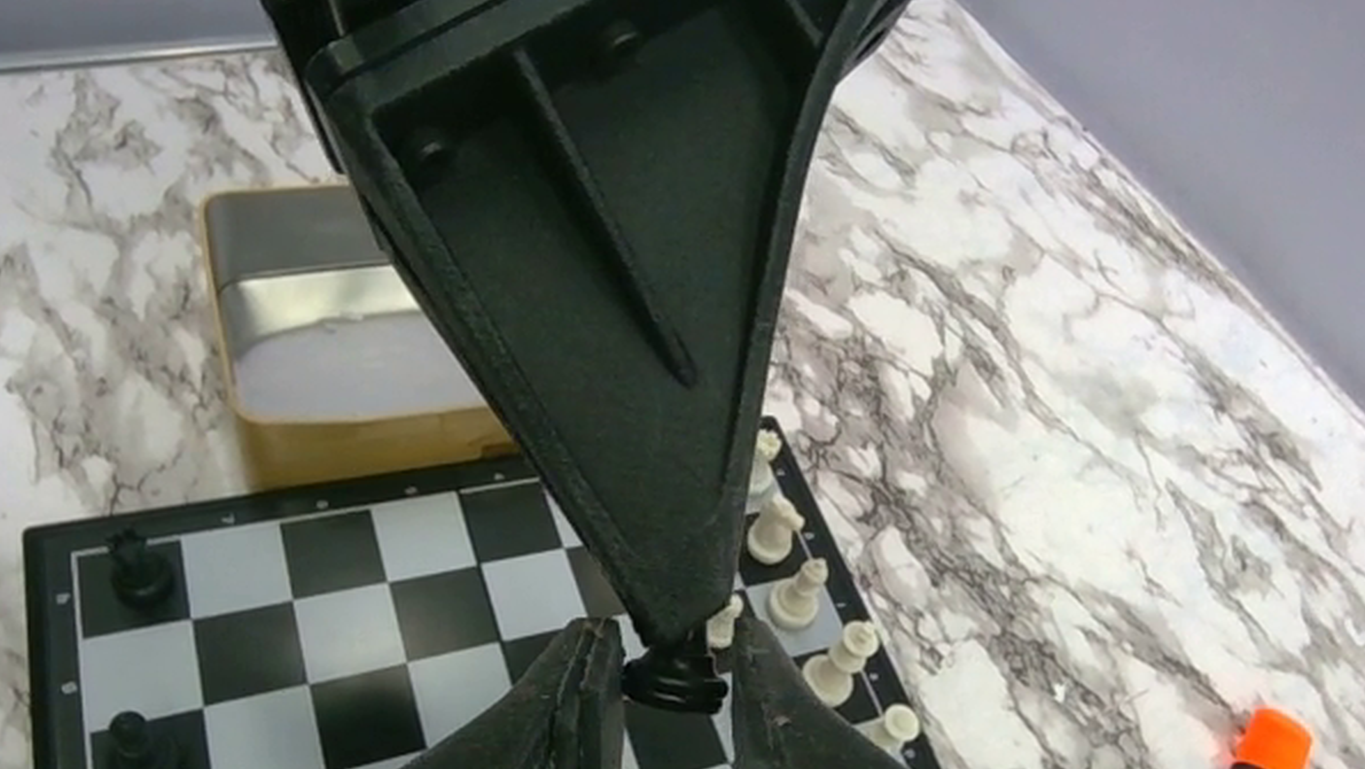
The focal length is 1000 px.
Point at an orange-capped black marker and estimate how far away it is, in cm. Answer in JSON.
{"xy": [1274, 747], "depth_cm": 41.0}
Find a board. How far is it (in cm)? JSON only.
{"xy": [377, 593], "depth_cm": 34.5}
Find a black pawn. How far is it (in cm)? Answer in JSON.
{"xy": [141, 565], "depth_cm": 32.3}
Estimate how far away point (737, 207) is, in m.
0.137
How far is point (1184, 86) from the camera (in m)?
0.623
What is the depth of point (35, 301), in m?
0.391
